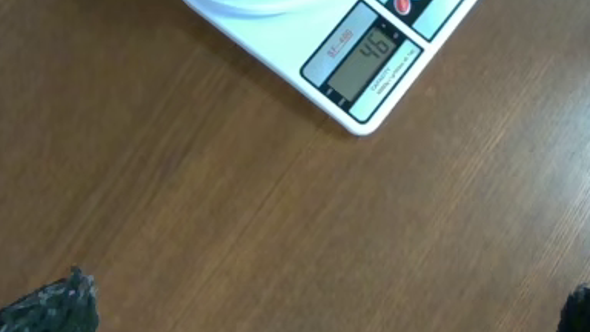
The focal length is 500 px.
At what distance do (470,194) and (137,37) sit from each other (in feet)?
0.837

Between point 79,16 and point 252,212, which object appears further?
point 79,16

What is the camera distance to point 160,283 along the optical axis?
330 mm

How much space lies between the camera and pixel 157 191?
339 mm

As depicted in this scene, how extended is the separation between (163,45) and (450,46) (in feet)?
0.666

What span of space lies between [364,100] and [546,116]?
0.128 metres

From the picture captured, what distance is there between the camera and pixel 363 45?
0.326 meters

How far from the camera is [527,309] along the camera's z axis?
313 mm

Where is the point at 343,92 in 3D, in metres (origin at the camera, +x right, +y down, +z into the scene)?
(0.032, -0.048, 0.323)

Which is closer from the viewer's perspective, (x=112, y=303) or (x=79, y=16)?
(x=112, y=303)

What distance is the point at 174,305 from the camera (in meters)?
0.327

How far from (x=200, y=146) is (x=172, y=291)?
94 mm

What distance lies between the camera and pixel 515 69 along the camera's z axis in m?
0.336

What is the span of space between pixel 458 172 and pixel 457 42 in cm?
9.4

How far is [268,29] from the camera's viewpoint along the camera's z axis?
0.326 m

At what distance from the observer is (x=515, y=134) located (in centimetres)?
33.0

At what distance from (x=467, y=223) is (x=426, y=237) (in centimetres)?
2.9

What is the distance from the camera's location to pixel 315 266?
1.067 feet

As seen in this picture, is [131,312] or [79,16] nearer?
[131,312]

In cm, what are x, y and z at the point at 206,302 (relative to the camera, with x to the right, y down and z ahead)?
(-5.5, 8.5, 32.6)

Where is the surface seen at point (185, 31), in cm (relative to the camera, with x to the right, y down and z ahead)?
(-7.7, -9.6, 35.6)
